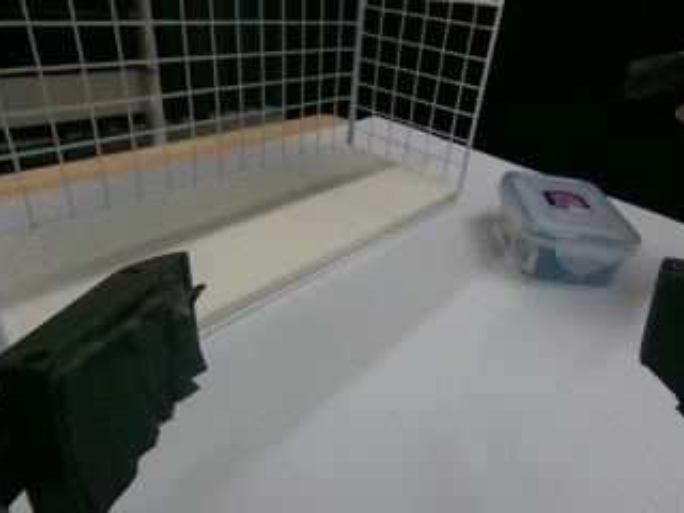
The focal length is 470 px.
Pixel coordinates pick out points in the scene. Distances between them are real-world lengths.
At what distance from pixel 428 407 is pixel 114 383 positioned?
20.9cm

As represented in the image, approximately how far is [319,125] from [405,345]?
0.401 meters

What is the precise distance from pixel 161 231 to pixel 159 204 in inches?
1.77

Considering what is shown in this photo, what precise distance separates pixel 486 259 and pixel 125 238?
281mm

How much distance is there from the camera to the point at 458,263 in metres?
0.378

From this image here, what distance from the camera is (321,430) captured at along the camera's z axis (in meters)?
0.233

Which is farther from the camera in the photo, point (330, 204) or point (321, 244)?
point (330, 204)

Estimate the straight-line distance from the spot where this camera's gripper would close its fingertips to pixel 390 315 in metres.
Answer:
0.206

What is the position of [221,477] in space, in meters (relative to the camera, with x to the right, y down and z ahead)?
(-0.053, 0.098, 0.209)

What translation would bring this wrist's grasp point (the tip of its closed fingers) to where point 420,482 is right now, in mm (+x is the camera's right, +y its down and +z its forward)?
(18, 97, 101)

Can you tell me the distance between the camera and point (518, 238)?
14.28 inches

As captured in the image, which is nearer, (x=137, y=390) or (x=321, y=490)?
(x=137, y=390)

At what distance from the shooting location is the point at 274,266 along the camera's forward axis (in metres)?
0.328

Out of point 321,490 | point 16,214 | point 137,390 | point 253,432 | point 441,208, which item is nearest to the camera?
point 137,390

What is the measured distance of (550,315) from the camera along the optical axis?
330mm

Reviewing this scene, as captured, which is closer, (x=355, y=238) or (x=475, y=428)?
(x=475, y=428)

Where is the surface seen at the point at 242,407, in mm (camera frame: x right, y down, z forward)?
(-51, 78, 243)

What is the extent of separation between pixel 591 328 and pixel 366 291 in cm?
16.4

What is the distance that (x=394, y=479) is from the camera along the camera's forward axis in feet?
0.699

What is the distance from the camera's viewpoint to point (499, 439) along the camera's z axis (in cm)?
23.5

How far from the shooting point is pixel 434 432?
0.776 ft

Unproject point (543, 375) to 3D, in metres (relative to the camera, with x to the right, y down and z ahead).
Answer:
(0.125, 0.073, 0.277)

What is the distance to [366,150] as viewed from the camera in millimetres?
544

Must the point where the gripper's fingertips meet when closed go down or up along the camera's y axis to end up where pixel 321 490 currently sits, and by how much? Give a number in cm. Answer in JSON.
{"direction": "down", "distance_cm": 9.7}

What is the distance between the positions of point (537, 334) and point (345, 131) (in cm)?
38.2

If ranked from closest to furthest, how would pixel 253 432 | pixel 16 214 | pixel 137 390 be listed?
pixel 137 390 < pixel 253 432 < pixel 16 214

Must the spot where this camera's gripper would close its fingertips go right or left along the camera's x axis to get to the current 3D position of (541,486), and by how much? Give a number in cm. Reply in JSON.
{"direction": "right", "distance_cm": 7.8}
